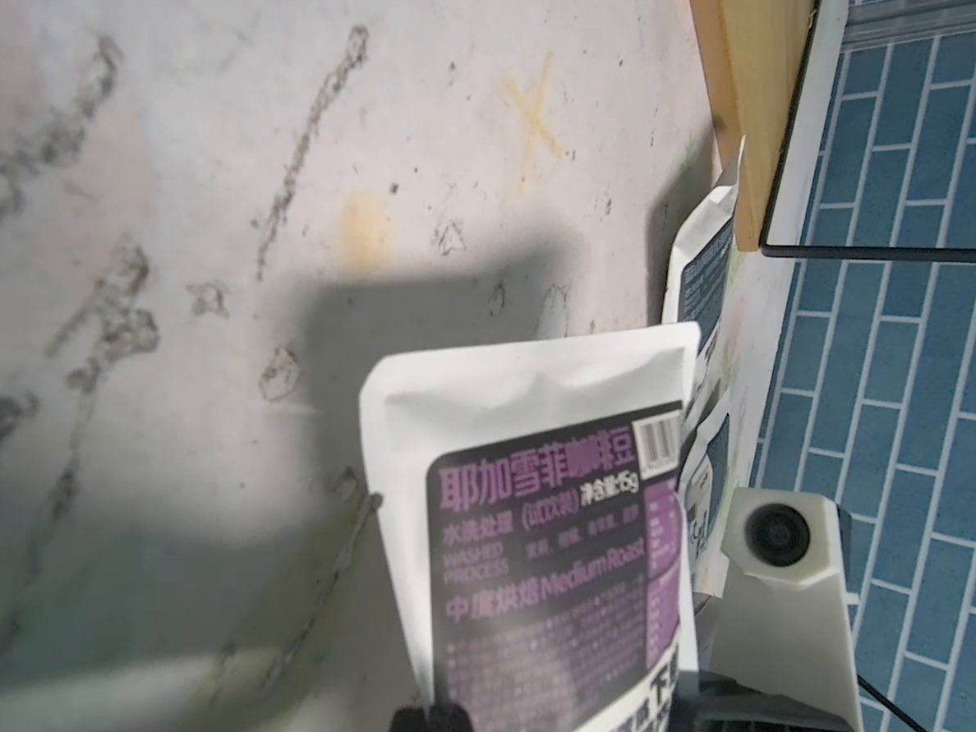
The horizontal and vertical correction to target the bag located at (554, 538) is 2.5 cm to the right and 1.4 cm up.
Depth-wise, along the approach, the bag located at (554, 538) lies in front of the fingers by 2.6 cm.
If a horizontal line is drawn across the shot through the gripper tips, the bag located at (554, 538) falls above it.
